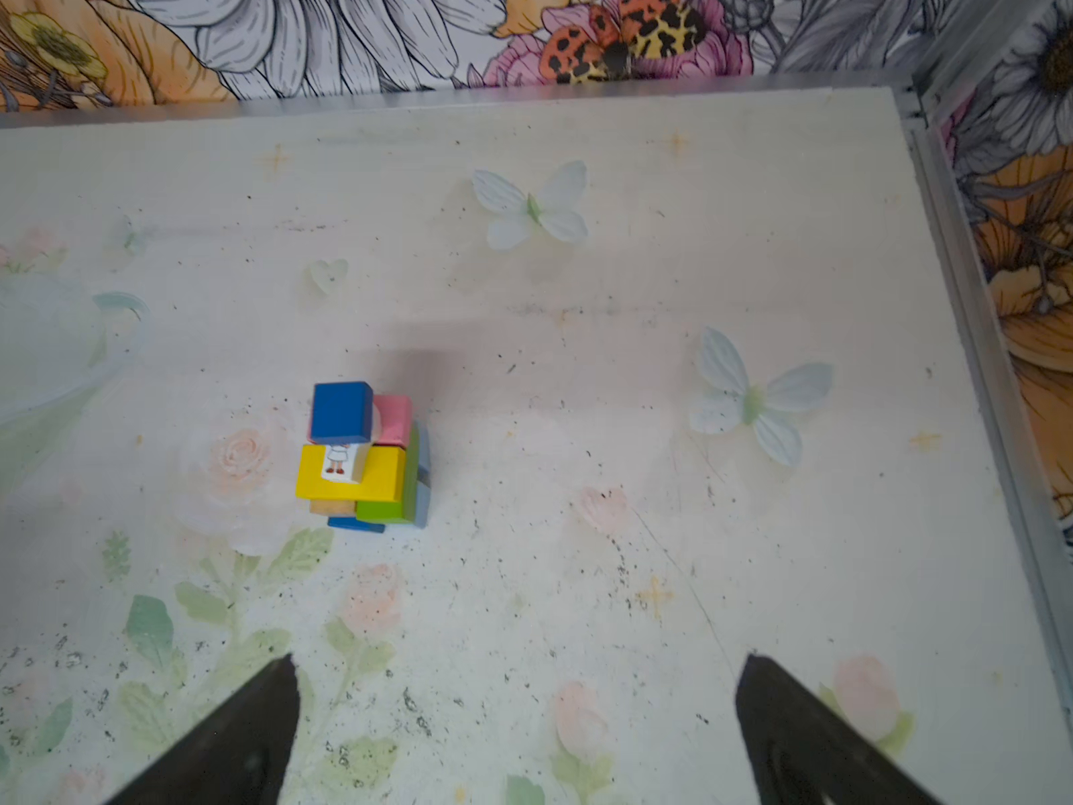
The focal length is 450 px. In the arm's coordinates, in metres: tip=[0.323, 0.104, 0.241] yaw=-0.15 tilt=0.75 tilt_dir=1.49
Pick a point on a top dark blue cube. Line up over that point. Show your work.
Top dark blue cube: at (341, 400)
Where the gripper would land: (536, 601)
Error right in the image ≈ -0.104 m
Error up in the image ≈ 0.104 m
Image right, in the arm's axes = (cos(yaw), sin(yaw)) = (cos(-0.15), sin(-0.15)) = (0.989, -0.149)
Image up, in the arm's axes = (-sin(yaw), cos(yaw)) = (0.149, 0.989)
Move = error right * image right + error up * image up = -0.104 * (0.989, -0.149) + 0.104 * (0.149, 0.989) = (-0.087, 0.118) m
Goal = tip + move = (0.323, 0.104) + (-0.087, 0.118) = (0.236, 0.222) m
Distance to move = sqrt((-0.087)^2 + 0.118^2) = 0.147 m
Lined up before the move (within 0.02 m)? 0.147 >= 0.02, so no
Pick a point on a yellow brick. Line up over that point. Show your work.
Yellow brick: at (385, 462)
Where the gripper would land: (536, 601)
Error right in the image ≈ -0.087 m
Error up in the image ≈ 0.078 m
Image right, in the arm's axes = (cos(yaw), sin(yaw)) = (cos(-0.15), sin(-0.15)) = (0.989, -0.149)
Image up, in the arm's axes = (-sin(yaw), cos(yaw)) = (0.149, 0.989)
Move = error right * image right + error up * image up = -0.087 * (0.989, -0.149) + 0.078 * (0.149, 0.989) = (-0.074, 0.090) m
Goal = tip + move = (0.323, 0.104) + (-0.074, 0.090) = (0.249, 0.194) m
Distance to move = sqrt((-0.074)^2 + 0.090^2) = 0.117 m
Lined up before the move (within 0.02 m)? 0.117 >= 0.02, so no
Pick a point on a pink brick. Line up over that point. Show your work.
Pink brick: at (394, 406)
Where the gripper would land: (536, 601)
Error right in the image ≈ -0.083 m
Error up in the image ≈ 0.111 m
Image right, in the arm's axes = (cos(yaw), sin(yaw)) = (cos(-0.15), sin(-0.15)) = (0.989, -0.149)
Image up, in the arm's axes = (-sin(yaw), cos(yaw)) = (0.149, 0.989)
Move = error right * image right + error up * image up = -0.083 * (0.989, -0.149) + 0.111 * (0.149, 0.989) = (-0.066, 0.122) m
Goal = tip + move = (0.323, 0.104) + (-0.066, 0.122) = (0.257, 0.226) m
Distance to move = sqrt((-0.066)^2 + 0.122^2) = 0.139 m
Lined up before the move (within 0.02 m)? 0.139 >= 0.02, so no
